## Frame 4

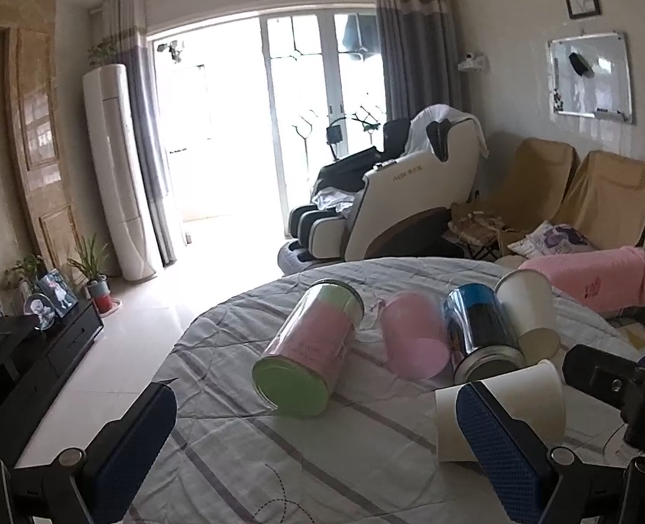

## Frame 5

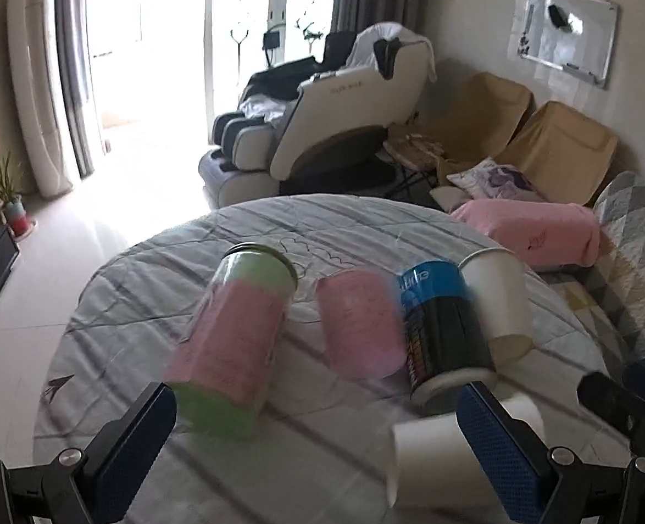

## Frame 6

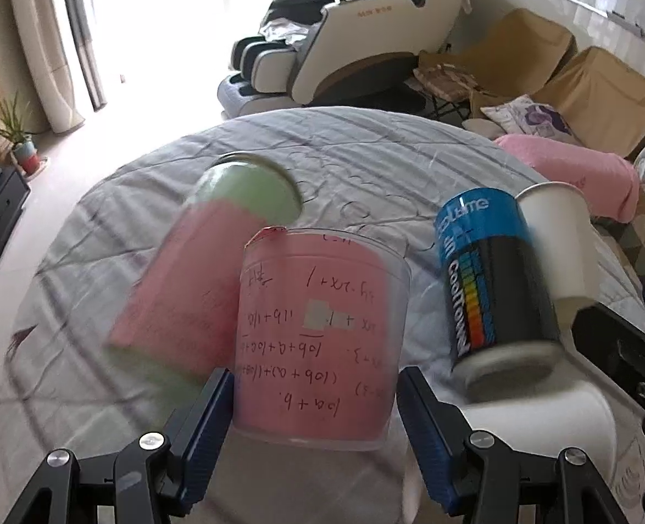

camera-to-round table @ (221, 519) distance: 12.2 centimetres
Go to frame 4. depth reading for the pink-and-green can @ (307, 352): 25.5 centimetres
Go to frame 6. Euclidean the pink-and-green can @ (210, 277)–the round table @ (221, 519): 11.7 centimetres
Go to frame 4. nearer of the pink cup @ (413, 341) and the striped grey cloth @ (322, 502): the striped grey cloth
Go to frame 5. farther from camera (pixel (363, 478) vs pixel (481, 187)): pixel (481, 187)
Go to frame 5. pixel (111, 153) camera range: 241.4 centimetres
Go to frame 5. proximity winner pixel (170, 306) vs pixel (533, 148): pixel (170, 306)
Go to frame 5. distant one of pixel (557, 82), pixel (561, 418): pixel (557, 82)
